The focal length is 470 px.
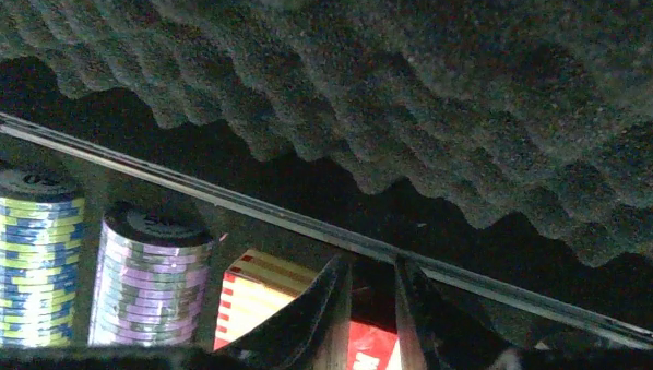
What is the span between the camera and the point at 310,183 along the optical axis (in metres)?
0.143

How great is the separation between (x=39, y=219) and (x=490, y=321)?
155 millimetres

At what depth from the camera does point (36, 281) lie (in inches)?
6.98

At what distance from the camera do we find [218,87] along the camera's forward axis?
122 mm

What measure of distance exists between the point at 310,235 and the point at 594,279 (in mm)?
87

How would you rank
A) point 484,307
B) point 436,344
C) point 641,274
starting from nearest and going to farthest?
point 436,344
point 641,274
point 484,307

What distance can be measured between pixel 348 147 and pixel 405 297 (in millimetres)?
43

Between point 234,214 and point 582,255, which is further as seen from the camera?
point 234,214

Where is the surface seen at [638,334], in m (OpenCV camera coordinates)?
(0.091, 0.044, 0.125)

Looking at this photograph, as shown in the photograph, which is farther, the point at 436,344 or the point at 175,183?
the point at 175,183

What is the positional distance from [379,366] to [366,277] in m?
0.028

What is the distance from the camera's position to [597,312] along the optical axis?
0.417 feet

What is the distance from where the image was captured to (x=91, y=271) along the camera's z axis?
0.605 feet

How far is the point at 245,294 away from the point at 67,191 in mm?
77

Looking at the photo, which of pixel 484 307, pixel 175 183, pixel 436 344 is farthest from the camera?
pixel 175 183

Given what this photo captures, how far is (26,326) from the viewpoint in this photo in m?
0.182

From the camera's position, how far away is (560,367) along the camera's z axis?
31 millimetres

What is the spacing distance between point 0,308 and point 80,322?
0.086 feet

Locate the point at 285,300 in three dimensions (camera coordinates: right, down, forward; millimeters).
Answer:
(-12, 35, 142)

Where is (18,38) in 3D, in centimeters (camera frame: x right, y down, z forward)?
(-8.9, -4.2, 14.7)

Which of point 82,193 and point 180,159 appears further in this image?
point 82,193

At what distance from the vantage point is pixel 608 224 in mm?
101

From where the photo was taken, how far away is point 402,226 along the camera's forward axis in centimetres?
13.8
